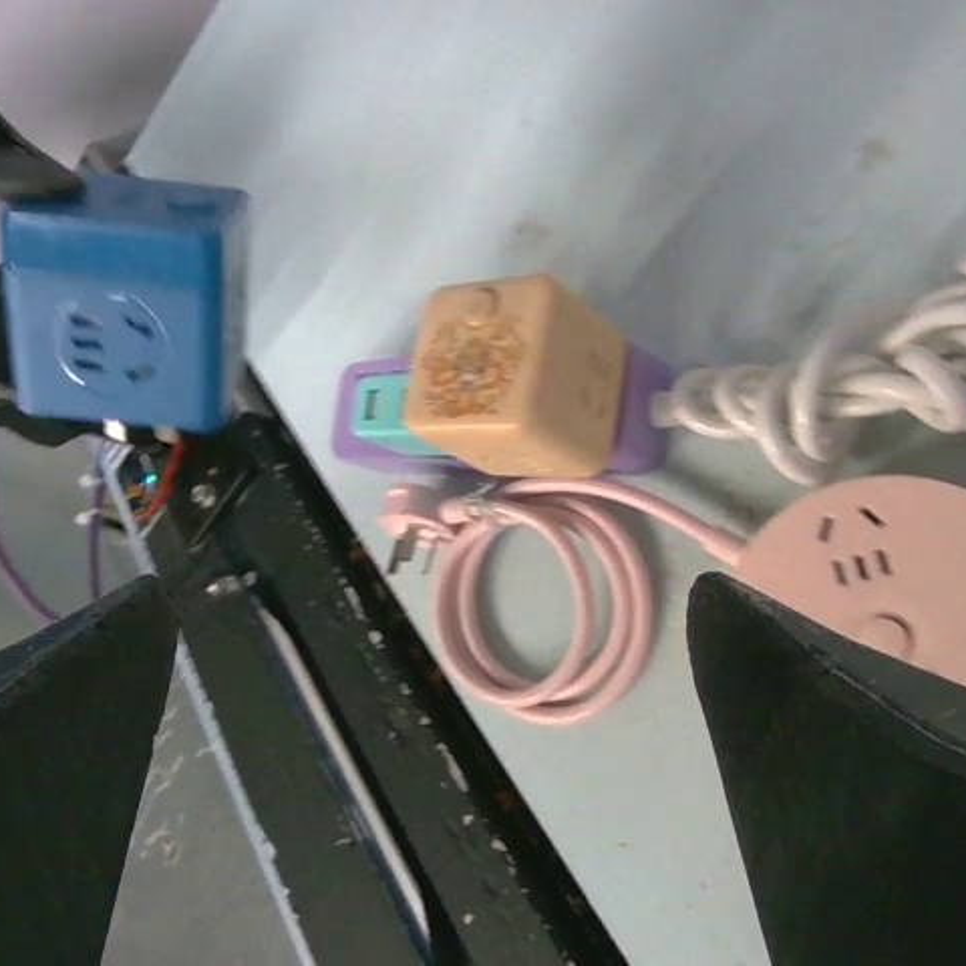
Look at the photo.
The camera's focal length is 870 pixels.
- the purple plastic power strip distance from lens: 32.9 cm
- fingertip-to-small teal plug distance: 20.0 cm
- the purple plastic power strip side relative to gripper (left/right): right
